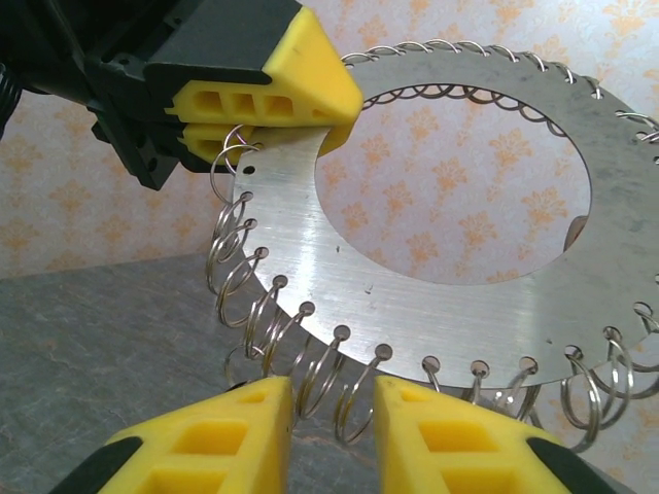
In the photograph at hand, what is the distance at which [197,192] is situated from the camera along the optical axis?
32.45 inches

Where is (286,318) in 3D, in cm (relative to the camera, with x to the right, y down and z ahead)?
(-1.3, 2.1, 11.0)

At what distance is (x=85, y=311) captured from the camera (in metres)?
0.532

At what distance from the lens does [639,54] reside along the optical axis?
1.551 feet

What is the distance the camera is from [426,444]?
0.064 metres

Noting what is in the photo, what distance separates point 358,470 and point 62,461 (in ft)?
0.884

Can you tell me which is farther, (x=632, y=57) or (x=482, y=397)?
(x=632, y=57)

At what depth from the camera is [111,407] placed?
1.315 feet

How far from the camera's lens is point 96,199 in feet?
2.214

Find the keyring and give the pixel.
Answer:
(412, 298)

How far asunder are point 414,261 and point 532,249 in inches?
7.19

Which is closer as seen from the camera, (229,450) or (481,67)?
(229,450)

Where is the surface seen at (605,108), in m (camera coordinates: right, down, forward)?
(0.091, -0.045, 0.133)

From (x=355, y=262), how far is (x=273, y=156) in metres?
0.052

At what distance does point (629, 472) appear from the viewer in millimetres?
511

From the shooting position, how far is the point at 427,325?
10.1cm

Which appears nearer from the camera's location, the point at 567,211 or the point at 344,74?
the point at 344,74

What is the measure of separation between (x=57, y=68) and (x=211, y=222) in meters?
0.769
